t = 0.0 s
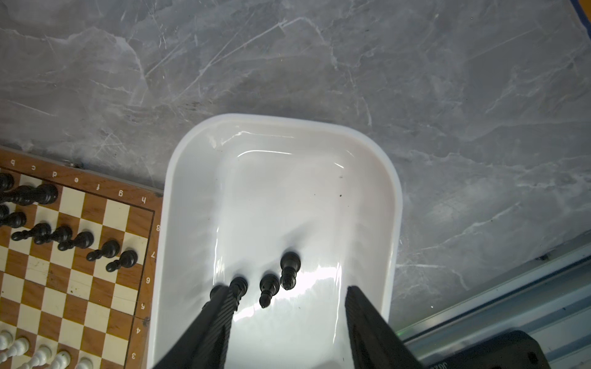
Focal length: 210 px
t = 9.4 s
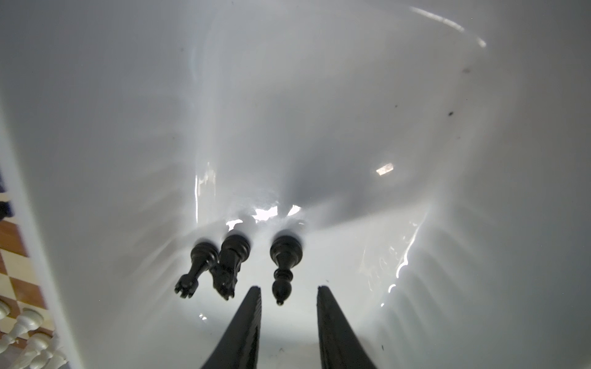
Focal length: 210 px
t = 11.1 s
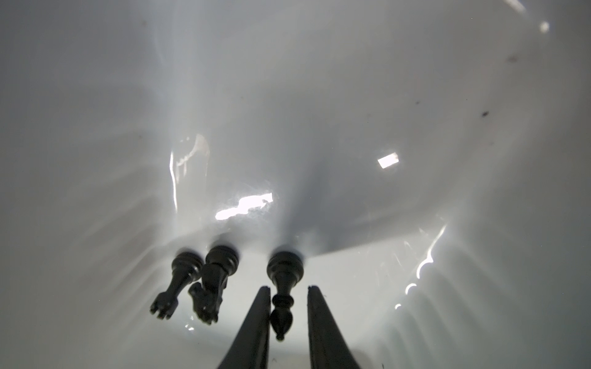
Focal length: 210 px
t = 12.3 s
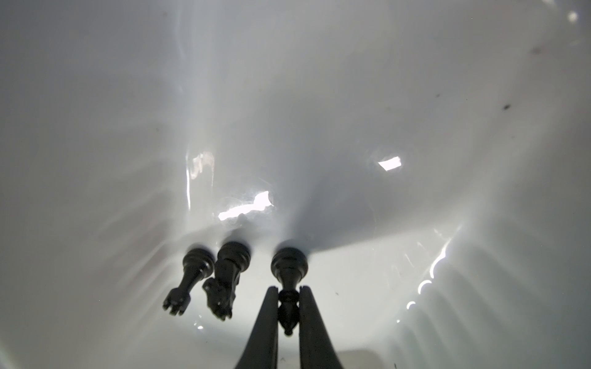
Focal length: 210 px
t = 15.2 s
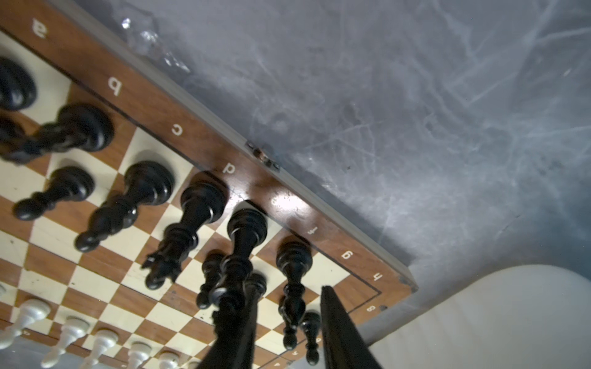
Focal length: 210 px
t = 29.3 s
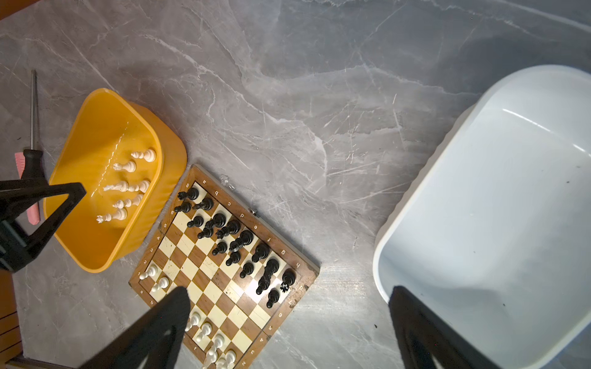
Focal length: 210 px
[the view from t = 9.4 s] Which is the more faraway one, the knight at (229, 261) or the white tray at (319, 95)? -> the knight
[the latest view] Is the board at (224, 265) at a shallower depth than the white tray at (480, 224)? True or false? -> False.
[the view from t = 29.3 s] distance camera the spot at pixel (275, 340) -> It's 31.5 cm away.
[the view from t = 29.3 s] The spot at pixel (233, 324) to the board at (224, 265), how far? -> About 8.6 cm, straight-line.
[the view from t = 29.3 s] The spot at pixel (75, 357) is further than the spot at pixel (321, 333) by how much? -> My estimate is 14.1 cm.
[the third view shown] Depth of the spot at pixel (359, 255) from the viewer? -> Estimated at 11.0 cm.
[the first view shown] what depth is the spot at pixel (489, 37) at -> It's roughly 18.5 cm from the lens.
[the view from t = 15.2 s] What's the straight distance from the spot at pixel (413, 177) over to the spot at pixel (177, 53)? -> Best guess: 12.4 cm.
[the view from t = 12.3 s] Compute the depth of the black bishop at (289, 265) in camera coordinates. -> That's 10.7 cm.
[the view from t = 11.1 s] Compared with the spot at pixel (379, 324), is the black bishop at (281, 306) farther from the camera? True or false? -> False.
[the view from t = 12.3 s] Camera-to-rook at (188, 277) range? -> Its depth is about 10.9 cm.
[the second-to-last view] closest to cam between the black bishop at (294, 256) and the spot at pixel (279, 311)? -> The black bishop at (294, 256) is closer to the camera.
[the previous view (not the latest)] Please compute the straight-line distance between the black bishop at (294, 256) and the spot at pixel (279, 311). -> It comes to 5.5 cm.
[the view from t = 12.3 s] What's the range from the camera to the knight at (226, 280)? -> Approximately 10.0 cm.
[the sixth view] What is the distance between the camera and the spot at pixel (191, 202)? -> 32.1 cm.
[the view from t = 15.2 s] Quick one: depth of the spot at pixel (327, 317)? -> It's 8.0 cm away.
